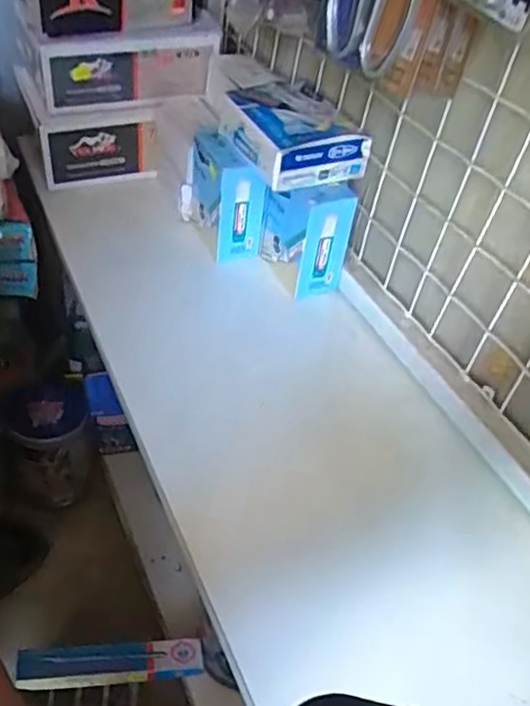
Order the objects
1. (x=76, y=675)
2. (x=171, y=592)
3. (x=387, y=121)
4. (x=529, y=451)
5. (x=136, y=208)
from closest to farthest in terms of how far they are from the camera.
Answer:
(x=529, y=451) < (x=76, y=675) < (x=387, y=121) < (x=171, y=592) < (x=136, y=208)

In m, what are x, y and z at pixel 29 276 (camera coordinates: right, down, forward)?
(-0.280, -0.086, 0.747)

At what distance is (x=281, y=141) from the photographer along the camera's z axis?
0.669 meters

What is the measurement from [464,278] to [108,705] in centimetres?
57.3

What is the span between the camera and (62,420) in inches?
32.22

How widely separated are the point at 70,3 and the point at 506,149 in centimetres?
51.7

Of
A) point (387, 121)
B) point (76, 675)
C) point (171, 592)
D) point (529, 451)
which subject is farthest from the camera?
point (171, 592)

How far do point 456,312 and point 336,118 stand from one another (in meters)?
0.238

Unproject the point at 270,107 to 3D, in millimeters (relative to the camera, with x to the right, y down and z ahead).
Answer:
(0, -245, 711)

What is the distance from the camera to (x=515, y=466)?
1.796 feet

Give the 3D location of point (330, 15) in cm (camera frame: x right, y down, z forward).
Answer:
(4.7, -26.1, 56.9)

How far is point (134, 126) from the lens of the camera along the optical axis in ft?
2.779

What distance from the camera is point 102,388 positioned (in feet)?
2.716

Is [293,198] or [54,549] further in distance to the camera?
[54,549]

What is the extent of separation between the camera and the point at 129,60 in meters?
0.815

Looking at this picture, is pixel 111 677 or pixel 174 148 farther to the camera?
pixel 174 148

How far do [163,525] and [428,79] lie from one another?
0.570 meters

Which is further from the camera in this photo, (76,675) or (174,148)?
(174,148)

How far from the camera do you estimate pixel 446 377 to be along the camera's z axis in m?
0.620

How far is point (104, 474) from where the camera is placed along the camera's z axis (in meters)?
0.892

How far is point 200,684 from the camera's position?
668 millimetres

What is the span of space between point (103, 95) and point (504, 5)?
20.47 inches

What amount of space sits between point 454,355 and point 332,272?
157mm
